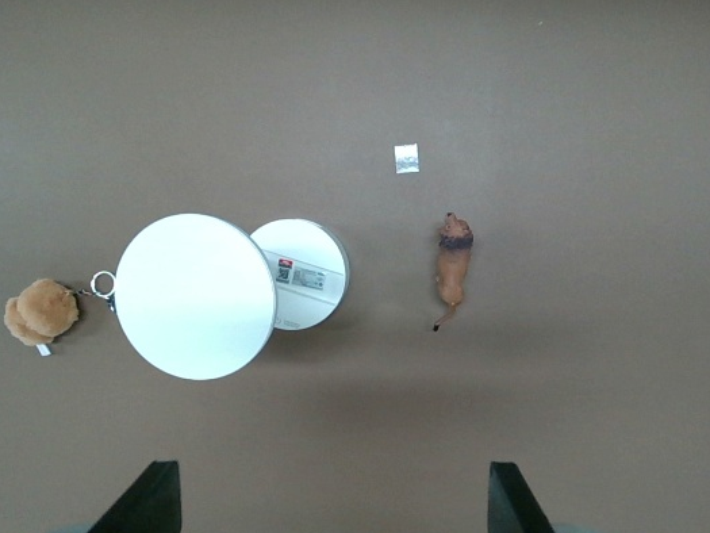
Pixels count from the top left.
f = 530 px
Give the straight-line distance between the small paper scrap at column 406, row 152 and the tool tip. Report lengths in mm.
Around 442 millimetres.
